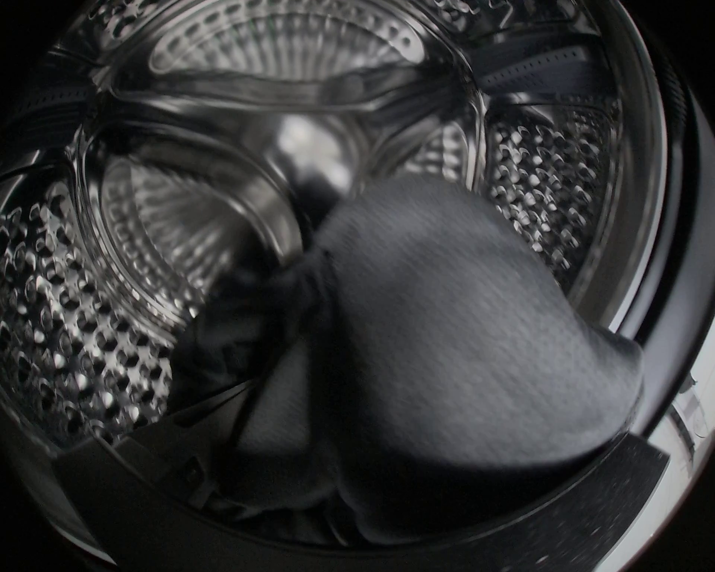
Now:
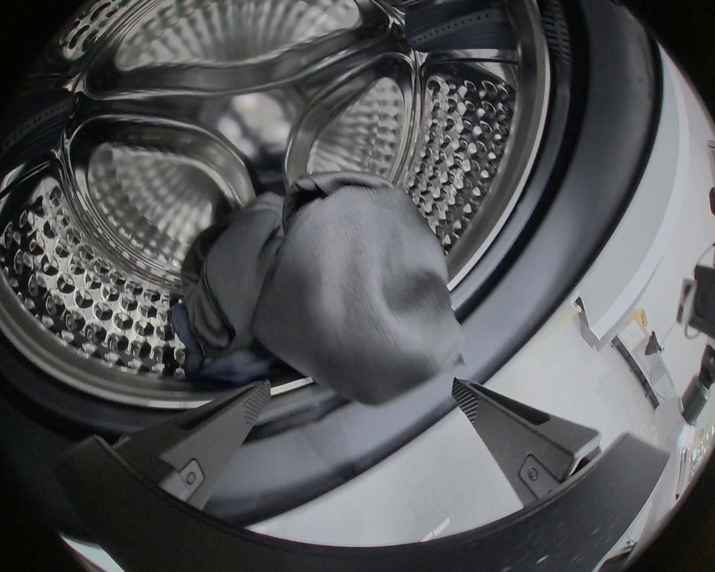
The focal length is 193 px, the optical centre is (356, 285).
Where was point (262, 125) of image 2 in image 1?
[316, 164]
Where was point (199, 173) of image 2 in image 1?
[235, 214]
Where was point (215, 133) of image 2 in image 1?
[259, 163]
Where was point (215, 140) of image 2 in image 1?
[259, 172]
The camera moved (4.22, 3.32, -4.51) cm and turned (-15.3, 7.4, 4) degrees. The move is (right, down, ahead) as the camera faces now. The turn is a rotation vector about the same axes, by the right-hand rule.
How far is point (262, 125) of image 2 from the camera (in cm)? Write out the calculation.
Match in image 1: (316, 164)
Lens distortion: too large to triangulate
Estimated depth ≈ 15.1 cm
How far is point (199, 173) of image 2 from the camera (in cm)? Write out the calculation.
Match in image 1: (235, 214)
Lens distortion: too large to triangulate
Estimated depth ≈ 15.3 cm
